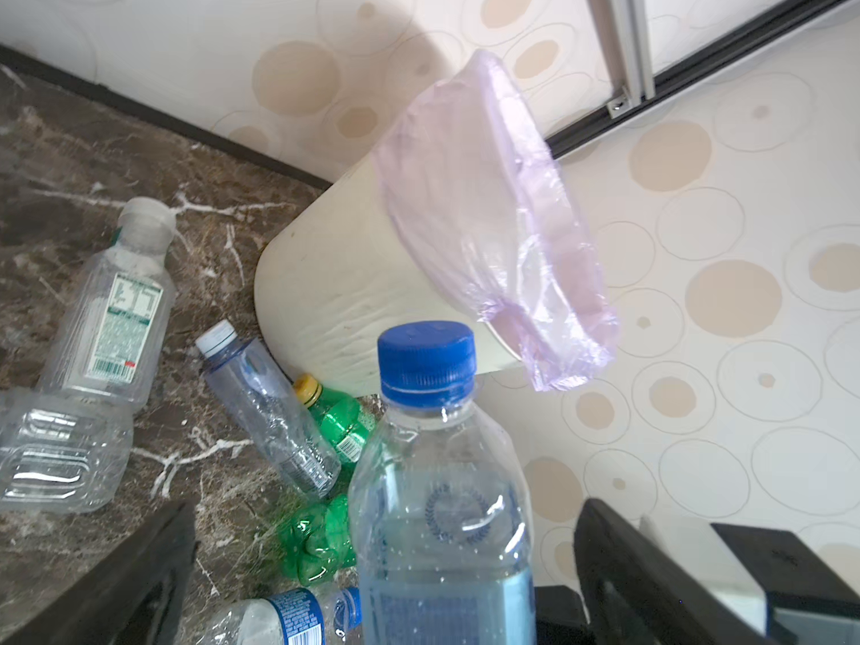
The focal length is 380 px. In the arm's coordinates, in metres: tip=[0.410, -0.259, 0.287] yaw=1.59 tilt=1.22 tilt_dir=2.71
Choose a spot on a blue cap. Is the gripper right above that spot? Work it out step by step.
Blue cap: pixel (424, 351)
Going straight down, the gripper lands at: (44, 544)
Error right in the picture ≈ 0.006 m
Error up in the picture ≈ 0.042 m
Picture right, in the arm's axes = (cos(yaw), sin(yaw)) = (cos(1.59), sin(1.59)) = (-0.019, 1.000)
Picture up, in the arm's axes = (-sin(yaw), cos(yaw)) = (-1.000, -0.019)
Move = error right · picture right + error up · picture up = 0.006 · (-0.019, 1.000) + 0.042 · (-1.000, -0.019) = (-0.042, 0.005) m
Target = tip + move = (0.410, -0.259) + (-0.042, 0.005) = (0.368, -0.254) m
Length of the move = √((-0.042)² + 0.005²) = 0.042 m
Lined up (within 0.02 m)? 0.042 ≥ 0.02, so no
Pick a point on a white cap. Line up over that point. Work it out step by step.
White cap: pixel (142, 205)
Going straight down, the gripper lands at: (44, 544)
Error right in the picture ≈ -0.027 m, after correcting for the viewing angle (in raw pixels, the point is right of the landing spot)
Error up in the picture ≈ 0.225 m
Picture right, in the arm's axes = (cos(yaw), sin(yaw)) = (cos(1.59), sin(1.59)) = (-0.019, 1.000)
Picture up, in the arm's axes = (-sin(yaw), cos(yaw)) = (-1.000, -0.019)
Move = error right · picture right + error up · picture up = -0.027 · (-0.019, 1.000) + 0.225 · (-1.000, -0.019) = (-0.224, -0.031) m
Target = tip + move = (0.410, -0.259) + (-0.224, -0.031) = (0.186, -0.290) m
Length of the move = √((-0.224)² + (-0.031)²) = 0.226 m
Already lined up (within 0.02 m)? 0.226 ≥ 0.02, so no
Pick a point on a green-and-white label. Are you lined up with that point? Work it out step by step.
Green-and-white label: pixel (134, 296)
Going straight down, the gripper lands at: (44, 544)
Error right in the picture ≈ -0.014 m, after correcting for the viewing angle (in raw pixels, the point is right of the landing spot)
Error up in the picture ≈ 0.142 m
Picture right, in the arm's axes = (cos(yaw), sin(yaw)) = (cos(1.59), sin(1.59)) = (-0.019, 1.000)
Picture up, in the arm's axes = (-sin(yaw), cos(yaw)) = (-1.000, -0.019)
Move = error right · picture right + error up · picture up = -0.014 · (-0.019, 1.000) + 0.142 · (-1.000, -0.019) = (-0.142, -0.017) m
Target = tip + move = (0.410, -0.259) + (-0.142, -0.017) = (0.268, -0.276) m
Length of the move = √((-0.142)² + (-0.017)²) = 0.143 m
Lined up (within 0.02 m)? 0.143 ≥ 0.02, so no
